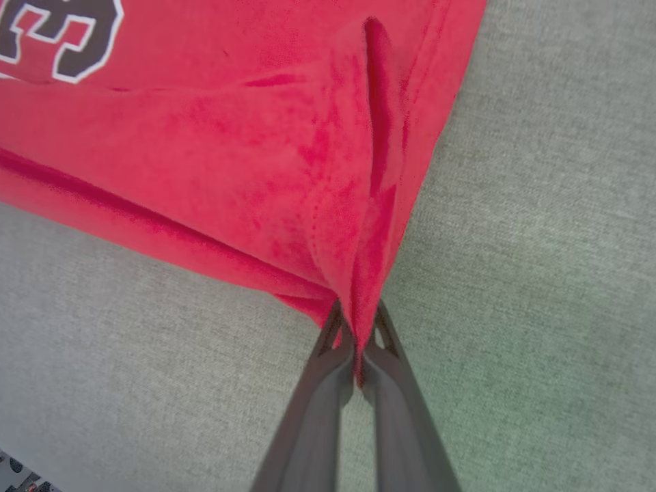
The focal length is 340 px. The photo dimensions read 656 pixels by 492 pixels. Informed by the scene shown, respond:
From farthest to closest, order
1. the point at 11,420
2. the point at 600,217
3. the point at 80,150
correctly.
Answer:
the point at 11,420 → the point at 80,150 → the point at 600,217

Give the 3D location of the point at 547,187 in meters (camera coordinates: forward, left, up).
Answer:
(0.109, -0.075, 0.020)

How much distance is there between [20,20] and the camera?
15.8cm

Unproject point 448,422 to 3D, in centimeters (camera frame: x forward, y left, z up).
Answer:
(11.8, -4.3, -6.4)

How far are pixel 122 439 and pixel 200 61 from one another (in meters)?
0.173

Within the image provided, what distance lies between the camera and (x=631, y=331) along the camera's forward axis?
0.333ft

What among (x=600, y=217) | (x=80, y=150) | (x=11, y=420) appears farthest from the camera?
(x=11, y=420)

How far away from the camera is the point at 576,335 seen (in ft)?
0.347

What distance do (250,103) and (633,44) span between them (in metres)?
0.136

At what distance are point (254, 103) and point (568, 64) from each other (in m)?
0.111

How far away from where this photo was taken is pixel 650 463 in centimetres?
10.0

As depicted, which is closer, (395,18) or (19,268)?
(395,18)

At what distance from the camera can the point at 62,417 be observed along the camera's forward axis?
0.174m

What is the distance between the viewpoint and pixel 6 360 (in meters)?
0.183

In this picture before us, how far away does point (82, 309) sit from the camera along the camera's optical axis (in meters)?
0.162

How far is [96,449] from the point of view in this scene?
0.559 feet

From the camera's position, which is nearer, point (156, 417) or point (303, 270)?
point (303, 270)

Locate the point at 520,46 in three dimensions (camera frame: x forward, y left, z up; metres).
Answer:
(0.113, -0.068, 0.071)

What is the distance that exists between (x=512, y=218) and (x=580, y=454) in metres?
0.084

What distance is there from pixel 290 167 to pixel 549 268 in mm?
94

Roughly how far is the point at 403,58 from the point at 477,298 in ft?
0.278

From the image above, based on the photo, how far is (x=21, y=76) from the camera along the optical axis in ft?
0.513

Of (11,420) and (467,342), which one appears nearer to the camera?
(467,342)
